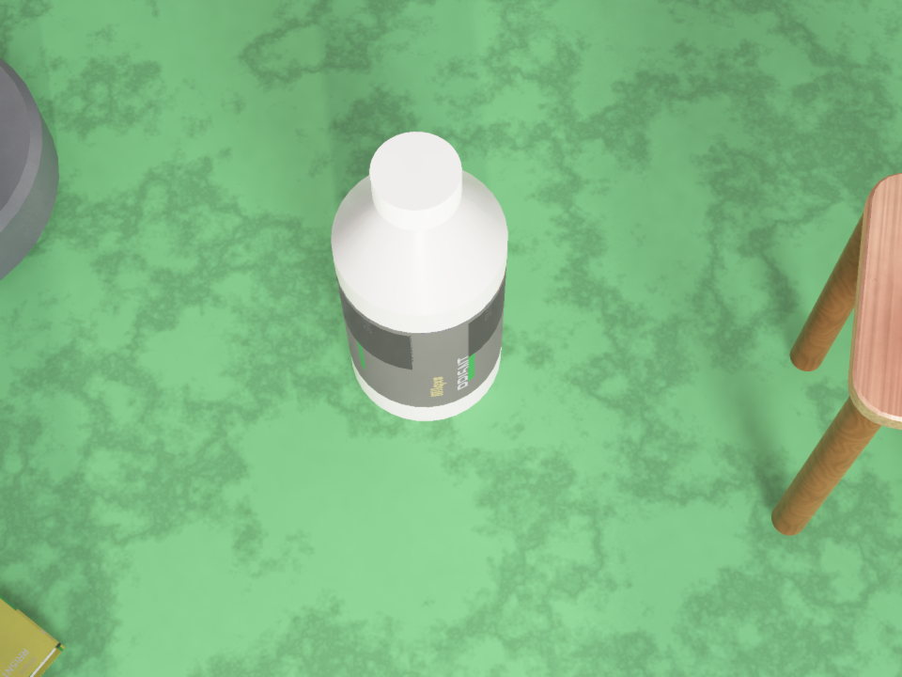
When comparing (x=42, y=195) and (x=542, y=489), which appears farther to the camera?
(x=42, y=195)

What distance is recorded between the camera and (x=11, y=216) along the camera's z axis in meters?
0.570

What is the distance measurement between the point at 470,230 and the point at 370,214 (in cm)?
3.4

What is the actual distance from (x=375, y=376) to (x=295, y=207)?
10.8cm

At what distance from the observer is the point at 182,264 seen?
1.955ft

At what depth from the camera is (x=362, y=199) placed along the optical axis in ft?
1.554

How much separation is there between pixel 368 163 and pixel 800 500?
0.793 ft

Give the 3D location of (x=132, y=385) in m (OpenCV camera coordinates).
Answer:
(-0.133, 0.020, 0.572)

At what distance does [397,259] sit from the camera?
46.4 cm

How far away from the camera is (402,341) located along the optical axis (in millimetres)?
496

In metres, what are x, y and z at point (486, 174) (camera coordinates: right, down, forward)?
(0.016, -0.073, 0.614)

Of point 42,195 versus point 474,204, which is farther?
point 42,195

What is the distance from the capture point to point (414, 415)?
1.836 feet

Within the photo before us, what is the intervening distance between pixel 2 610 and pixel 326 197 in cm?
22.0

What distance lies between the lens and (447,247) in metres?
0.463

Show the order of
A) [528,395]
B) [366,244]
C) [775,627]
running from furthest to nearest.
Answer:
1. [528,395]
2. [775,627]
3. [366,244]

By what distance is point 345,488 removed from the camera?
21.76 inches
